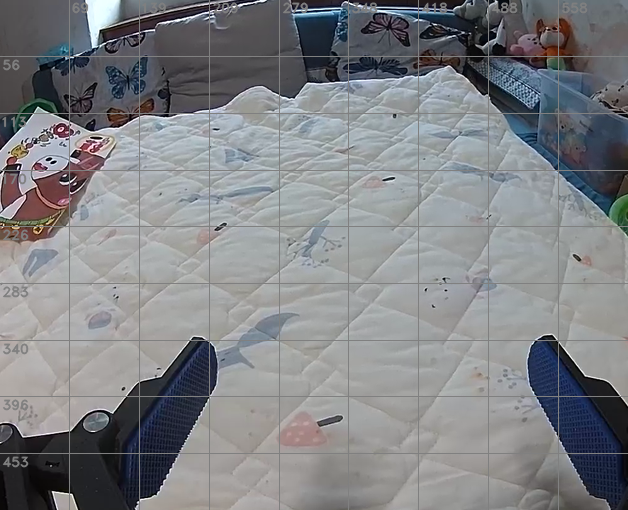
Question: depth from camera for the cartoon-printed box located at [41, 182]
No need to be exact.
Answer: 441 mm

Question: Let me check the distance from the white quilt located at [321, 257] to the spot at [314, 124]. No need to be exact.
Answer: 280 mm

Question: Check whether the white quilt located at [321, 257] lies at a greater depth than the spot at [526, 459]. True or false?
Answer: true

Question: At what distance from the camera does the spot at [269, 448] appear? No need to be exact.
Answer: 202 mm

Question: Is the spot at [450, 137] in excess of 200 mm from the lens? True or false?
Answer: true

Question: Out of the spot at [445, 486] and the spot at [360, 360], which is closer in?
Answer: the spot at [445, 486]

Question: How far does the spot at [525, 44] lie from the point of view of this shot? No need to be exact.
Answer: 1232 mm

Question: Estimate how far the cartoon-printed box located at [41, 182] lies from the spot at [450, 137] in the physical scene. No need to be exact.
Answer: 575 mm

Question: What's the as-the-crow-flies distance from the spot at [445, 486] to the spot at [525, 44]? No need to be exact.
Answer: 1638 mm

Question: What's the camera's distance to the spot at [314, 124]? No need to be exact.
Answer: 529 mm

